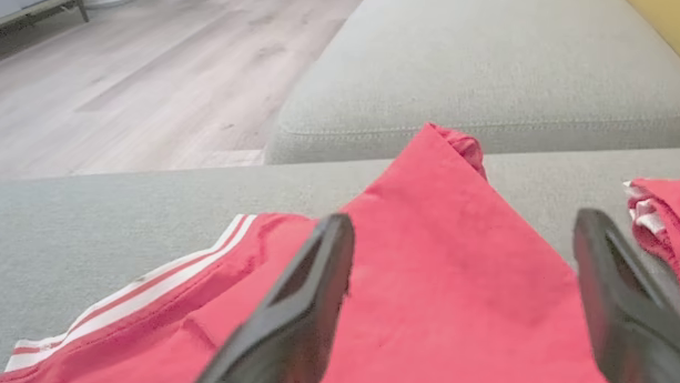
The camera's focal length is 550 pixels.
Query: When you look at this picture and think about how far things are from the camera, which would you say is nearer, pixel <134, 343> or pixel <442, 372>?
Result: Pixel <442, 372> is closest.
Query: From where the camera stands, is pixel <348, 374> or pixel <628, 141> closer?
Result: Pixel <348, 374> is closer.
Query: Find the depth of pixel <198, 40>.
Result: The camera is 243 cm from pixel <198, 40>.
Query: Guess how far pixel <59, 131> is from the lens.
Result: Somewhere near 176 cm.
